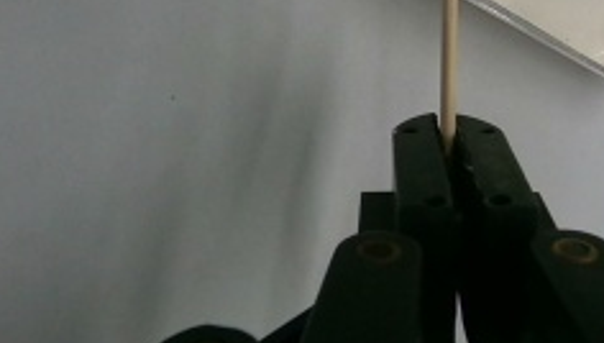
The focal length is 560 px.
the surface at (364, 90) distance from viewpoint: 13.2 cm
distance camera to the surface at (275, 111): 12.0 cm
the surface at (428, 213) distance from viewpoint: 7.3 cm
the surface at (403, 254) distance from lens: 6.7 cm
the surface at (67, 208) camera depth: 10.2 cm
